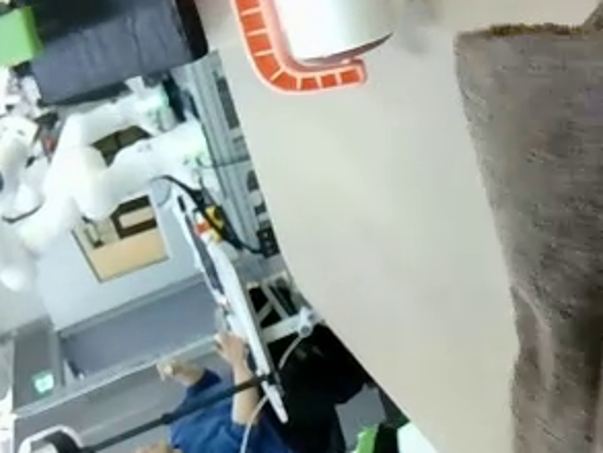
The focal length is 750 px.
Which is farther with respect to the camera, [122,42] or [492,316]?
[492,316]

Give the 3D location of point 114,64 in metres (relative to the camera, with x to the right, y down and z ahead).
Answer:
(-0.081, -0.069, 0.310)

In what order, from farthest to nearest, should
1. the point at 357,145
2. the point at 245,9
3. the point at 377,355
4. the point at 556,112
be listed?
the point at 377,355 → the point at 357,145 → the point at 245,9 → the point at 556,112

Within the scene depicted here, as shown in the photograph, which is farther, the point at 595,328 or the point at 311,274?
the point at 311,274

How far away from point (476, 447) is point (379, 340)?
14.4 cm

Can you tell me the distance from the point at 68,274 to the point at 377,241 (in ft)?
15.64

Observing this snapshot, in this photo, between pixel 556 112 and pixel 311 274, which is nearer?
pixel 556 112

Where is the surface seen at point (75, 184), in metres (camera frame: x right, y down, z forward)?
(-0.654, -0.122, 2.099)

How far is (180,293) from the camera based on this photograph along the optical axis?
5.08 m

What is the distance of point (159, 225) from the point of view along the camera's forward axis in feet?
9.96

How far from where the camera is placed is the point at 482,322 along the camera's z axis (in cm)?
36.2

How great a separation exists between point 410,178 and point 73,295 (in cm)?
495.4

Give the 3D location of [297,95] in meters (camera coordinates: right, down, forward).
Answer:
(-0.004, -0.094, 0.534)

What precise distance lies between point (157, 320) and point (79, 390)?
710 millimetres

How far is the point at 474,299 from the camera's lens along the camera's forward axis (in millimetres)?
359

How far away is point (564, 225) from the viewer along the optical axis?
158 millimetres

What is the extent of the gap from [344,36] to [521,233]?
13.8 cm

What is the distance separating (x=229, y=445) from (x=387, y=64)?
245.3cm

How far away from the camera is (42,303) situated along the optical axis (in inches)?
198.25

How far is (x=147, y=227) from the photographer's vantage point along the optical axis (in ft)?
9.91

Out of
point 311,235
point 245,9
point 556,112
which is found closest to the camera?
point 556,112

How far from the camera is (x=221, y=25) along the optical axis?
316 millimetres

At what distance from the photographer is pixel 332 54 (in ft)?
0.93
